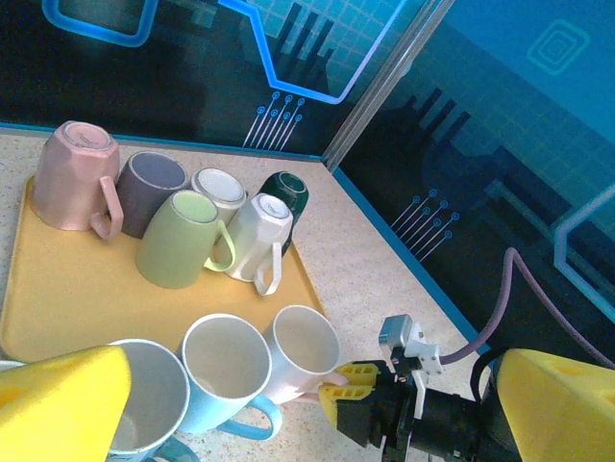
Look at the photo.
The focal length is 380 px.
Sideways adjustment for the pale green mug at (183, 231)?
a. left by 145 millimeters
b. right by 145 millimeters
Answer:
a. left by 145 millimeters
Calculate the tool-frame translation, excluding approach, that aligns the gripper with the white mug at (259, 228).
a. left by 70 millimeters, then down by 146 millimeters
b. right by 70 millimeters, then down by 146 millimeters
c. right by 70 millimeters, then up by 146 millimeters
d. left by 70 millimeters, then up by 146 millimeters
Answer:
a. left by 70 millimeters, then down by 146 millimeters
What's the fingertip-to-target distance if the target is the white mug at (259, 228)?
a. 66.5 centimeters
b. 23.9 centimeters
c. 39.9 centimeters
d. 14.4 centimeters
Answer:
c. 39.9 centimeters
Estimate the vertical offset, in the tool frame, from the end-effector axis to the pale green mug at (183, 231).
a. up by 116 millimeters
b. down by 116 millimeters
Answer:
b. down by 116 millimeters
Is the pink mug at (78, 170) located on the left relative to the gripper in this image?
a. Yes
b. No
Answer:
a. Yes
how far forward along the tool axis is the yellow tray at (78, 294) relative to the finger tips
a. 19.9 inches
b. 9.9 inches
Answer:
b. 9.9 inches
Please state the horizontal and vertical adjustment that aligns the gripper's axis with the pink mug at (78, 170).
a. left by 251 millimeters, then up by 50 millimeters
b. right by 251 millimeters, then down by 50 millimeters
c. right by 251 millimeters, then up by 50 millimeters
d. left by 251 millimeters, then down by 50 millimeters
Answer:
d. left by 251 millimeters, then down by 50 millimeters
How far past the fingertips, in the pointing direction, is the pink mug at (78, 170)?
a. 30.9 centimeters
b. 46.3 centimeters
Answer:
a. 30.9 centimeters
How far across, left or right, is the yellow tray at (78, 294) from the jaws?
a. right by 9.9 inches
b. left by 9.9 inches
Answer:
b. left by 9.9 inches
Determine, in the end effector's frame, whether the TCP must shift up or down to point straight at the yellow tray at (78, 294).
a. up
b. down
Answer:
b. down
